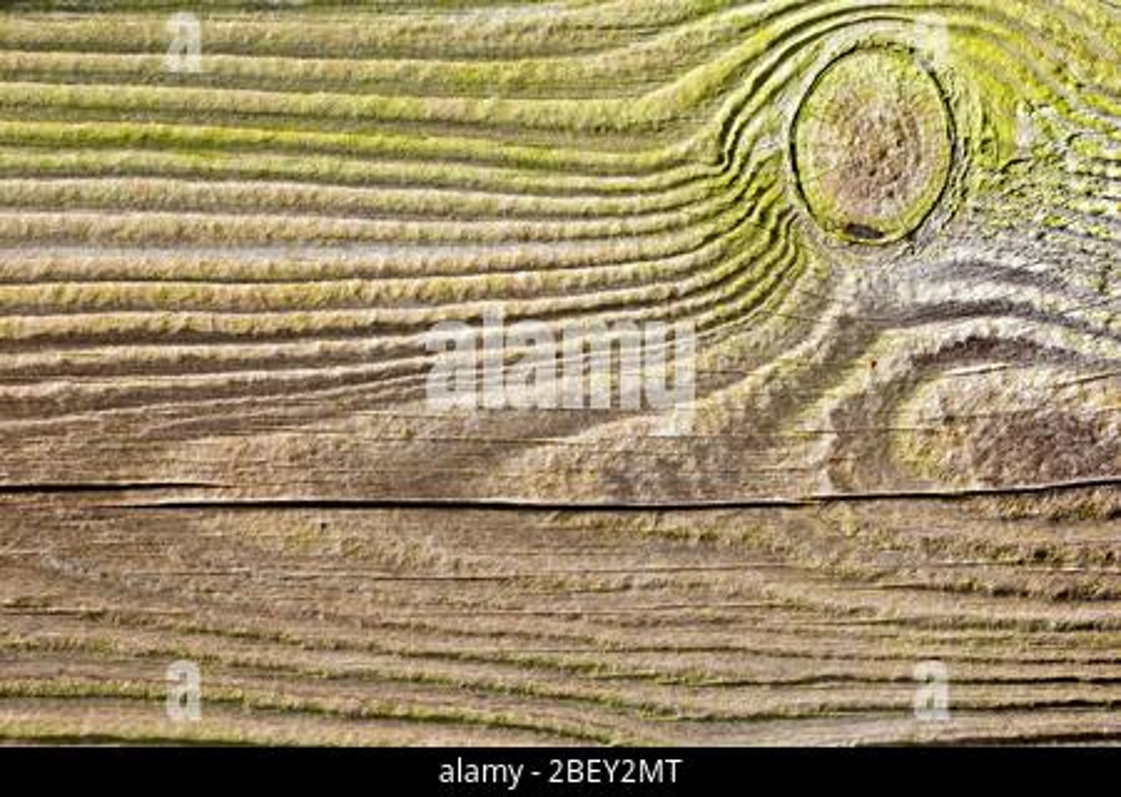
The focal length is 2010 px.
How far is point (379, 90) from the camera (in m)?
0.353
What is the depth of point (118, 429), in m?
0.358
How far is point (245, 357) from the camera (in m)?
0.357
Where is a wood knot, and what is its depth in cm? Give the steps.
Position in the image: (873, 145)
Edge pixels: (865, 242), (883, 48)
Size in pixels = sqrt((883 - 865)**2 + (242 - 48)**2) = 195 px
True size ~ 3.4 cm
Depth = focal length * true size / size in pixels = 2010 * 3.4 / 195 = 35.0 cm
